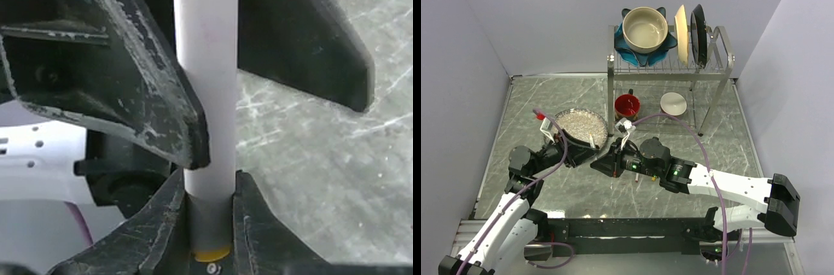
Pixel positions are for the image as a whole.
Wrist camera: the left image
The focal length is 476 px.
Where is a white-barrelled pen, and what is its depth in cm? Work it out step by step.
Location: (206, 42)
Edge pixels: (176, 56), (236, 56)
Span in pixels = 236 - 176 = 60 px
Physical span: about 1.4 cm
Depth = focal length * physical span / span in pixels = 476 * 1.4 / 60 = 11.1 cm
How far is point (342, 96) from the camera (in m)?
0.11
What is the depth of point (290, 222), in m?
0.43
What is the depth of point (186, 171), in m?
0.12
